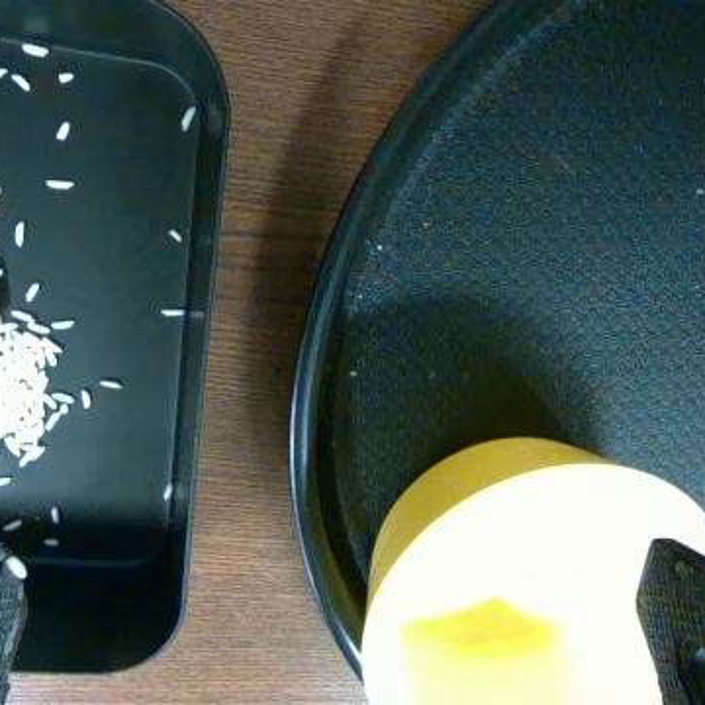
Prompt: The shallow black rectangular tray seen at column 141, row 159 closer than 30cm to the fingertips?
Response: Yes

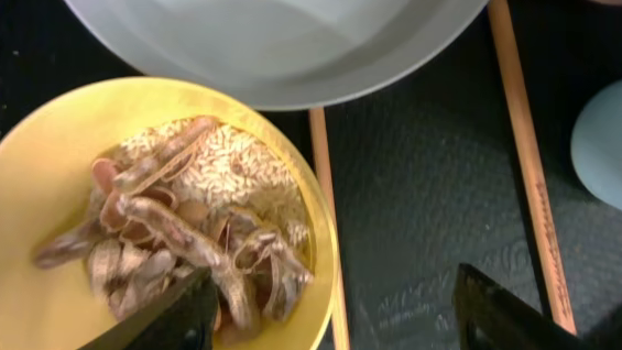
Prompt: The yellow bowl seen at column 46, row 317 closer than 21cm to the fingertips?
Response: Yes

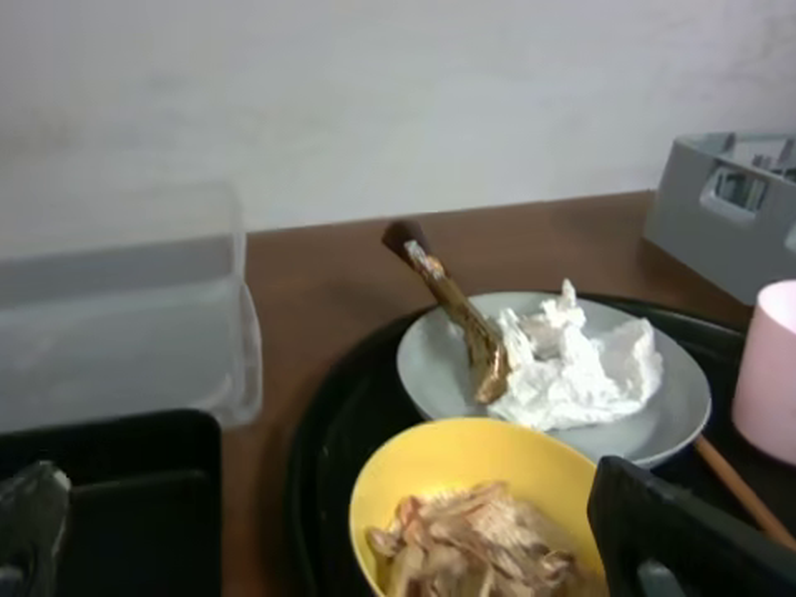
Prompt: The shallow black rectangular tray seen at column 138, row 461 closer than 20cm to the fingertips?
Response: No

